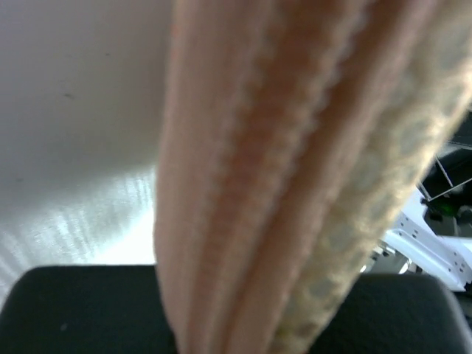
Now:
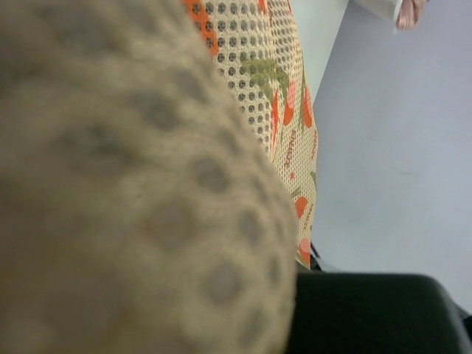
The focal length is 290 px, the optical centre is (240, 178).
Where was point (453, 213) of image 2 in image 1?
out of view
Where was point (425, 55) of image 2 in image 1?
out of view
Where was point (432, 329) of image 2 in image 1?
on the gripper
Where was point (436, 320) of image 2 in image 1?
on the gripper
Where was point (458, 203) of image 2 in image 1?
out of view
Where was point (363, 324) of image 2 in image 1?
on the gripper
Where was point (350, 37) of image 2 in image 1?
out of view
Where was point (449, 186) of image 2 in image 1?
out of view
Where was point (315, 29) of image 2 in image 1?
out of view
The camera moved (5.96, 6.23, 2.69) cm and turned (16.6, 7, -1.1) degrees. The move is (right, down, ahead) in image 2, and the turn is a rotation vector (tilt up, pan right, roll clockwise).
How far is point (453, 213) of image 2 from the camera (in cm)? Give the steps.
In image 1: out of view, so can't triangulate
Estimated depth ≈ 65.1 cm
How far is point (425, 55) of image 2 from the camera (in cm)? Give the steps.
In image 1: out of view, so can't triangulate
Estimated depth ≈ 58.7 cm
